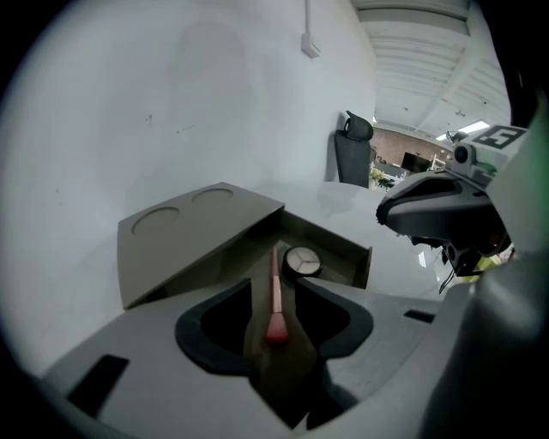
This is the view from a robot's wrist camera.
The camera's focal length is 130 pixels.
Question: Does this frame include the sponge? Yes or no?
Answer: No.

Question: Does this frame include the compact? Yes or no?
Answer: Yes.

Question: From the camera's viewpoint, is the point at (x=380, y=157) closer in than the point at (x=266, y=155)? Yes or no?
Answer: No.

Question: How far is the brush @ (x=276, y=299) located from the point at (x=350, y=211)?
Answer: Roughly 29.7 cm.

